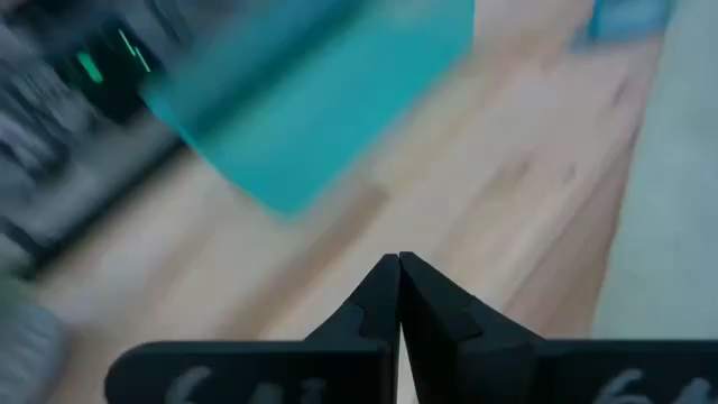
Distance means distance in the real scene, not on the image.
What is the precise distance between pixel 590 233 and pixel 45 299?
1.424ft

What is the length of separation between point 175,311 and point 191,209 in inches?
3.94

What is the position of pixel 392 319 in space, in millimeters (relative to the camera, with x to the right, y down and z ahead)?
(5, 20, 66)

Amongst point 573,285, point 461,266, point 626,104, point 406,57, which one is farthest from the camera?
point 406,57

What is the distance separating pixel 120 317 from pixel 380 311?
0.963 feet

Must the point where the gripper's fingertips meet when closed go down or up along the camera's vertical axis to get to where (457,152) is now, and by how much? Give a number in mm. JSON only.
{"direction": "up", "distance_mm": 59}

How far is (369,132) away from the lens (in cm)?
29.9

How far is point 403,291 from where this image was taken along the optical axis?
0.087m

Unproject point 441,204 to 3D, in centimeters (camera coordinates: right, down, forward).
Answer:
(5.3, -0.1, 24.4)

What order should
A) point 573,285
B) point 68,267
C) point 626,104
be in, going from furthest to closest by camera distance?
1. point 68,267
2. point 626,104
3. point 573,285

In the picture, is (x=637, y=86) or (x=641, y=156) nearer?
(x=641, y=156)

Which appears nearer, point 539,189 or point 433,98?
point 539,189

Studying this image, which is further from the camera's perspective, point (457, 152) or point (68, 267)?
point (68, 267)

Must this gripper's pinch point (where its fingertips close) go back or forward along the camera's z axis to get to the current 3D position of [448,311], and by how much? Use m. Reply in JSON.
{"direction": "back", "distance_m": 0.041}

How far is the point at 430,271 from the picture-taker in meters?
0.090

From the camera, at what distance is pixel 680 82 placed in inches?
9.34

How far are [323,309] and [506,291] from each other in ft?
0.356

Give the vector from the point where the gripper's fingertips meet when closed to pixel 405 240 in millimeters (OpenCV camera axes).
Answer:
(18, 3, 127)

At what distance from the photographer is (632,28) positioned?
27.5 cm

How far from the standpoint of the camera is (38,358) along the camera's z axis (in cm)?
24.1

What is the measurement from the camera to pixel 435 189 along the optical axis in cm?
25.3

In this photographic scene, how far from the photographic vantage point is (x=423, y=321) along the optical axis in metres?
0.076

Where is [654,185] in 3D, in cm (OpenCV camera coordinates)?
(16.6, -1.2, 20.4)

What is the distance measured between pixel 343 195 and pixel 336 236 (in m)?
0.036

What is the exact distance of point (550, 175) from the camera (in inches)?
9.03

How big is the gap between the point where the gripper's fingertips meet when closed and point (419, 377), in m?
0.034
